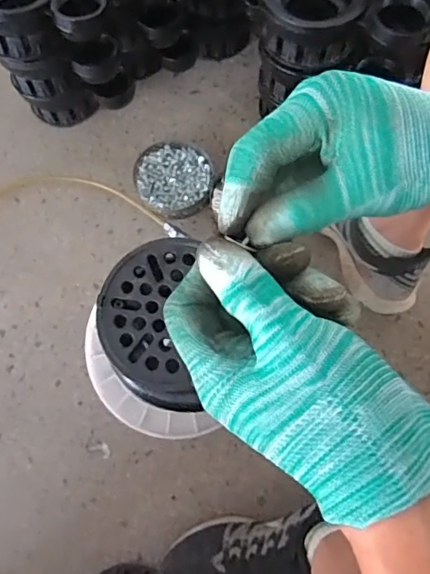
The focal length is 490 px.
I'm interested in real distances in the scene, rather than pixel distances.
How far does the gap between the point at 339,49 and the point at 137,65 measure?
42.0cm

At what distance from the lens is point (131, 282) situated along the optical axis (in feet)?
1.52

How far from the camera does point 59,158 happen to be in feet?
2.74

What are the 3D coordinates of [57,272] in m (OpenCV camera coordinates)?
(-0.256, -0.034, 0.785)

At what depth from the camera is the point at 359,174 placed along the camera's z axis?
9.54 inches

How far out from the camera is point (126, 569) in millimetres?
672

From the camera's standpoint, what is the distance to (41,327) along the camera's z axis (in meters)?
0.76

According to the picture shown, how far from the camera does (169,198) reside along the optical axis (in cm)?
79.8

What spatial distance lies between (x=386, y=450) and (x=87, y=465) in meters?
0.59

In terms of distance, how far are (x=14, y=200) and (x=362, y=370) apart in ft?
2.47

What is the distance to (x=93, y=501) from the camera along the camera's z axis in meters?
0.70

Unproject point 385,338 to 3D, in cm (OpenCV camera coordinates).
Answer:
(24.3, 6.1, 75.3)

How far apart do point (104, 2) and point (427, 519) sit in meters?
0.67

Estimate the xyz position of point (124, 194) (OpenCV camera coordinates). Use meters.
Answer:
(-0.156, -0.165, 0.806)

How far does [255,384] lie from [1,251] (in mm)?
685

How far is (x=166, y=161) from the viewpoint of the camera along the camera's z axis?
81.4 cm

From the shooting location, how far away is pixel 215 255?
23.9cm

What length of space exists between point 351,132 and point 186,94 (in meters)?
0.72
